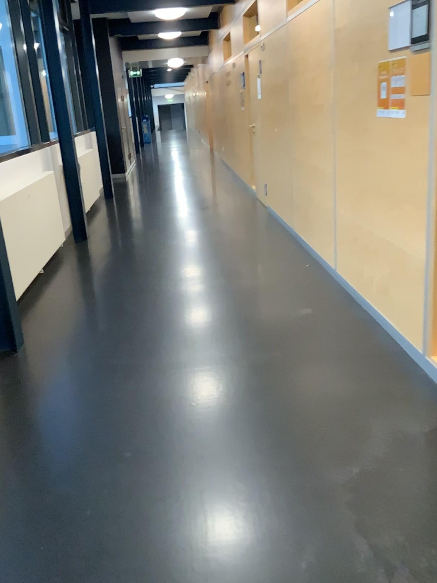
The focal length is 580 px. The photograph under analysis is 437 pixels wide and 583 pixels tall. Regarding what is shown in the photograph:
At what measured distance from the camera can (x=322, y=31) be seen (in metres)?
4.26

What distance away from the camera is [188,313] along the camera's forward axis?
402 centimetres

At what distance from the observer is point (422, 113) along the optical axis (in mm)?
2714

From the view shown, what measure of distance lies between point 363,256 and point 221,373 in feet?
4.37

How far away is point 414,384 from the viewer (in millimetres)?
2864

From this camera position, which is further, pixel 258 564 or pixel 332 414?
pixel 332 414

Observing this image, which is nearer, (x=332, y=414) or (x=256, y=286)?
(x=332, y=414)

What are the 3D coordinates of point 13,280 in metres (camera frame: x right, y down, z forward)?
(-1.56, -0.08, 4.37)

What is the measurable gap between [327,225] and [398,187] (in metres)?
1.54

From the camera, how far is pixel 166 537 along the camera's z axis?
1979mm

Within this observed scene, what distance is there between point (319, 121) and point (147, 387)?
8.72 ft

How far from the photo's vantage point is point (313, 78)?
4.60m

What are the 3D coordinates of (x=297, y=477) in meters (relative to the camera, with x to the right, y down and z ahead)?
(0.30, 0.71, 2.25)

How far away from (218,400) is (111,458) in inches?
24.9

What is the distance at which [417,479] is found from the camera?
85.9 inches

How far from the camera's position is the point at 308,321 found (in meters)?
3.75

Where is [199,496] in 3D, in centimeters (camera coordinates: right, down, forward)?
(-7, 76, 217)

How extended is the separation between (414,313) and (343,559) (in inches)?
61.3

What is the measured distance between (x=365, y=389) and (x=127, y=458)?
1.19 m

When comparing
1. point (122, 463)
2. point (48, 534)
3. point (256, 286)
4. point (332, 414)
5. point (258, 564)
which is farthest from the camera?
point (256, 286)

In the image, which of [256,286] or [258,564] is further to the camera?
[256,286]

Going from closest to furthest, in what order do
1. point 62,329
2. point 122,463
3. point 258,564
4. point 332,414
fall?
point 258,564 → point 122,463 → point 332,414 → point 62,329

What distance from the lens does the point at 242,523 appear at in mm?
2023
